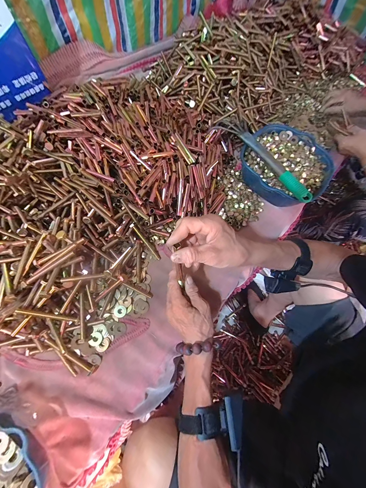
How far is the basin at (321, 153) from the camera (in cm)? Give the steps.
Opposite edges: (241, 166), (334, 166)
Actual size ~ 25.9 cm
Size in pixels = 334 - 241 = 93 px
Focal length ~ 200 px
Distance from the camera = focal length * actual size / size in pixels = 200 * 25.9 / 93 = 55.7 cm
